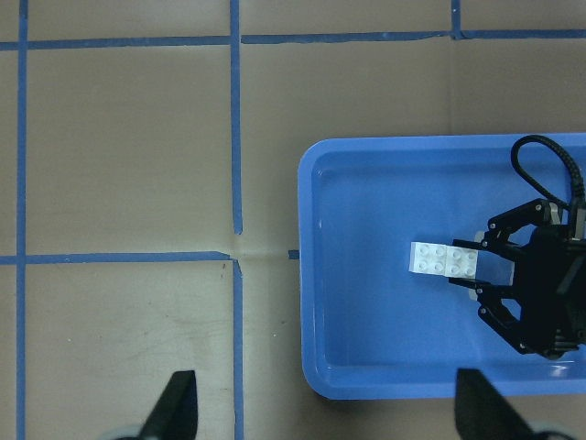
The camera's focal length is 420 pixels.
Please report the left/right offset of the blue tray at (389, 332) from the gripper. (Unit: inches) Round it. Positive means right.
Answer:
+3
How far does the hand need to go straight ahead to be even with the blue tray? (Unit: inches) Round it.
Answer:
11
